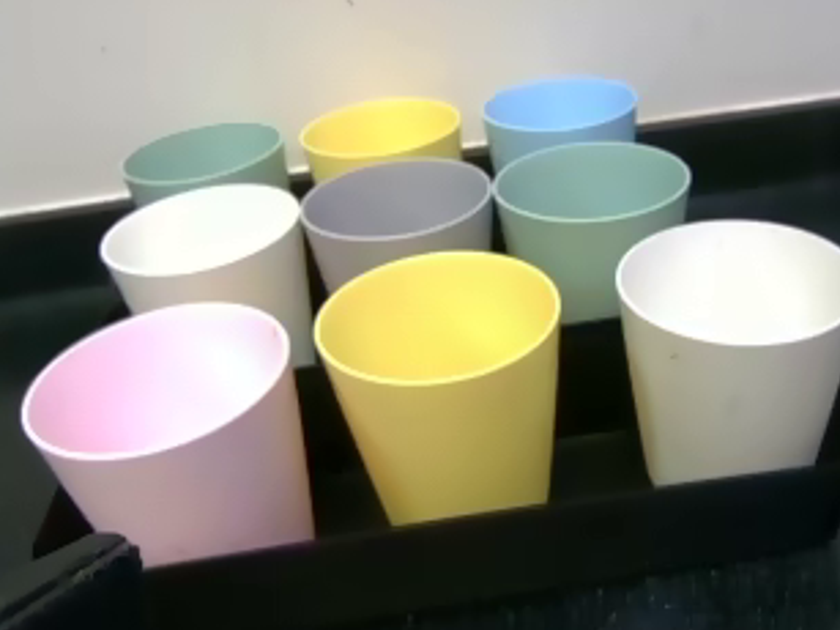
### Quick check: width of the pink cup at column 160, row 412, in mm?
68 millimeters, roughly.

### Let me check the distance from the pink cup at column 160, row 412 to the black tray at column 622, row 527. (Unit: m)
0.155 meters

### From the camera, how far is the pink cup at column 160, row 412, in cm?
It's roughly 29.1 centimeters from the lens.

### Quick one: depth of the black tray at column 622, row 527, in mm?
Maybe 278 millimeters.

